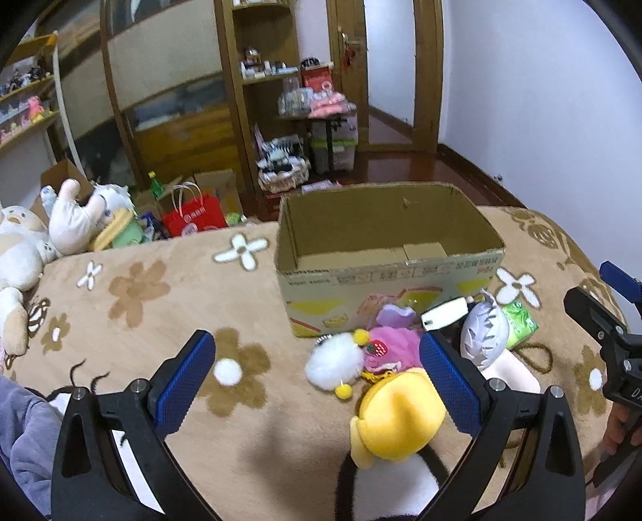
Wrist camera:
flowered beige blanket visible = yes
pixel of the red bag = (192, 214)
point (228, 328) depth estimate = 0.298 metres
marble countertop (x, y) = marble countertop not found
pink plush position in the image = (393, 348)
